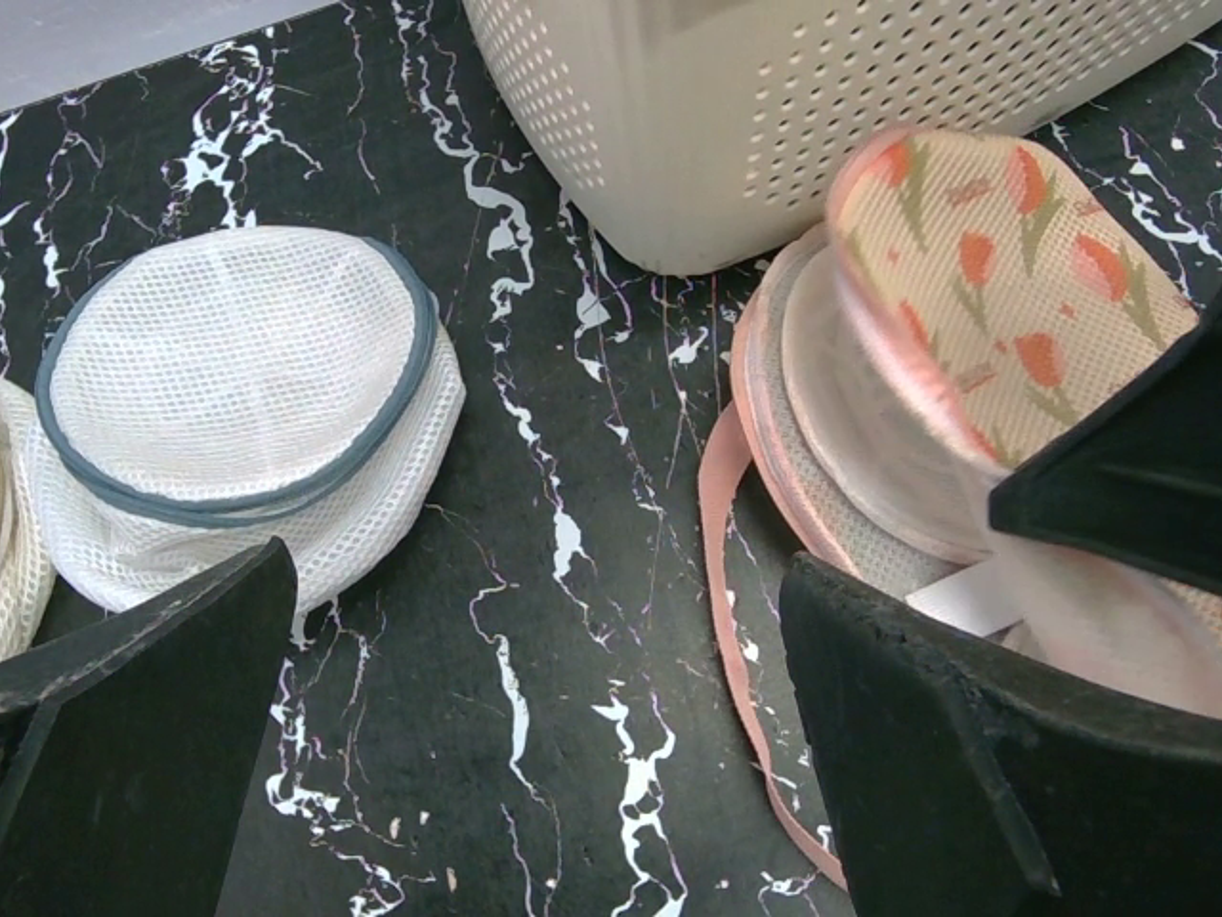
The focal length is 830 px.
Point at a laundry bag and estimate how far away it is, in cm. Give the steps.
Position in the image: (251, 381)
Endpoints: (41, 419), (455, 419)
Span in pixels = 455 − 41 = 414 px
Real span ≈ 16.5 cm
Depth = focal length × real span / span in pixels = 830 × 16.5 / 414 = 33.1 cm
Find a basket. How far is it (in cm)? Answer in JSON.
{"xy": [695, 106], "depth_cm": 26.7}
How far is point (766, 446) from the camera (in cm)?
30.2
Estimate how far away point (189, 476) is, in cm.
31.4
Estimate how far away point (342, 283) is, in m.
0.369
